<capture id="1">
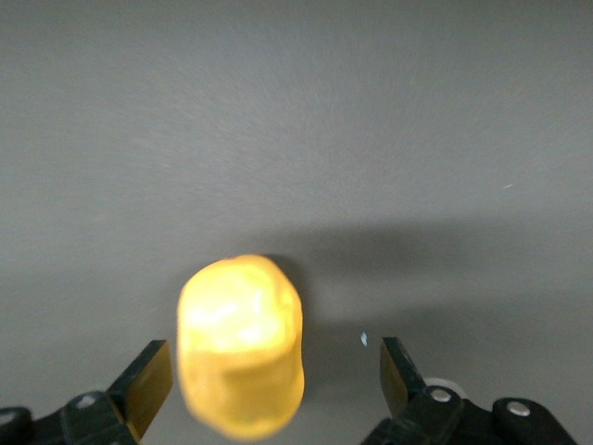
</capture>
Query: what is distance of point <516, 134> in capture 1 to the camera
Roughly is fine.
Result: The camera is separated from point <516, 134> in capture 1 by 20 cm.
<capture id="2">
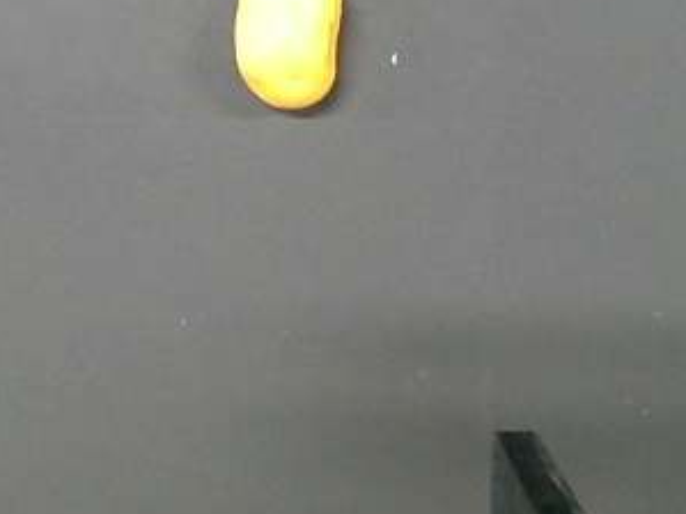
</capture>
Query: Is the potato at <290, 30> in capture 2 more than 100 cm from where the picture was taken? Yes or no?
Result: no
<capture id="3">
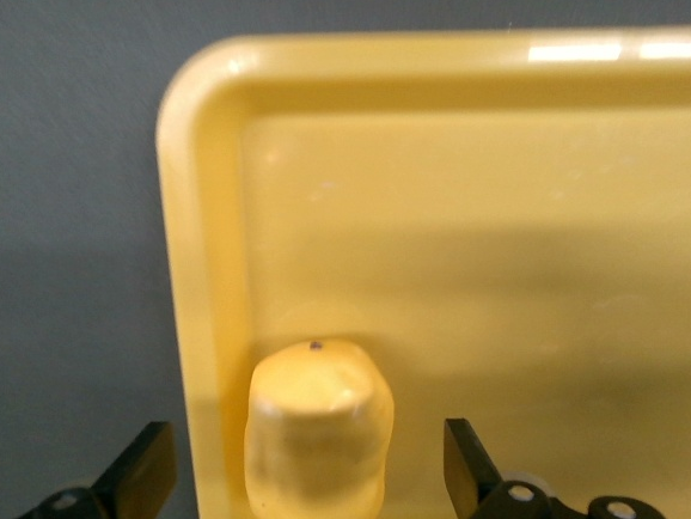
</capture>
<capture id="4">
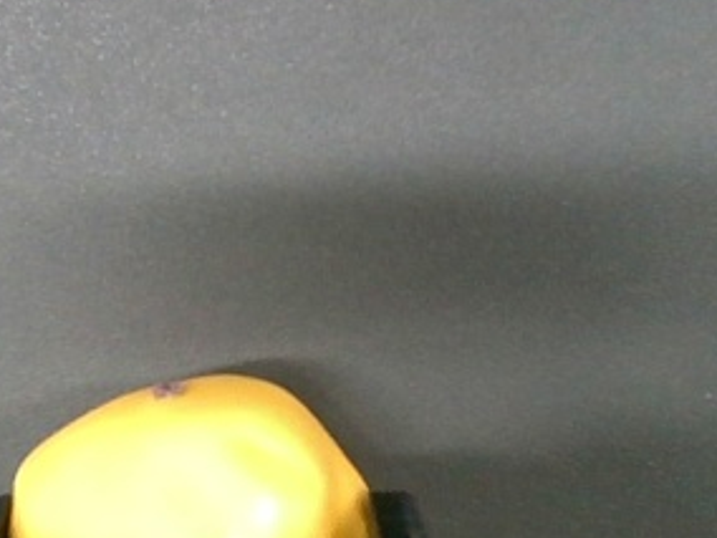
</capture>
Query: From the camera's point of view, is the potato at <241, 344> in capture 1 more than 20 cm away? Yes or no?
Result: no
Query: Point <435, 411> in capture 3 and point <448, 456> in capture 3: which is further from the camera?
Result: Of point <435, 411> in capture 3 and point <448, 456> in capture 3, the more distant from the viewpoint is point <435, 411> in capture 3.
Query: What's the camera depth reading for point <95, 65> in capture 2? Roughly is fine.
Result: From the lens, point <95, 65> in capture 2 is about 55 cm away.
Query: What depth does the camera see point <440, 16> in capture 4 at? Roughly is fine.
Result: Measured from the camera, point <440, 16> in capture 4 is 17 cm away.
